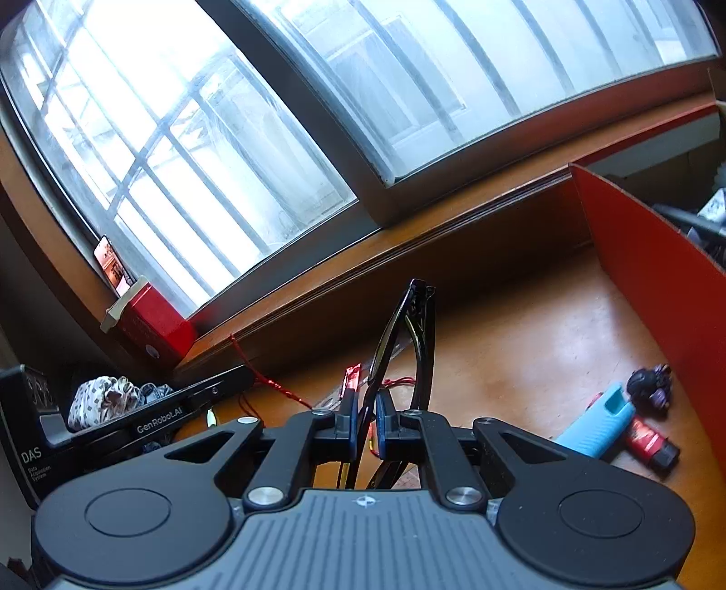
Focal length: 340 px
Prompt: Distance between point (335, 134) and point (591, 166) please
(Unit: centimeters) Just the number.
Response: 31.3

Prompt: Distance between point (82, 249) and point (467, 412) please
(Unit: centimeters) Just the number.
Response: 102.1

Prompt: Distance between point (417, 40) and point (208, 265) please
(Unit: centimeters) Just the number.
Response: 69.3

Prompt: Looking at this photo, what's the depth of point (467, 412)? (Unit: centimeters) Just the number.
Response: 27.6

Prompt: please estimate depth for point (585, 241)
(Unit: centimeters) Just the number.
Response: 31.0

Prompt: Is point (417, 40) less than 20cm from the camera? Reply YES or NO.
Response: NO.

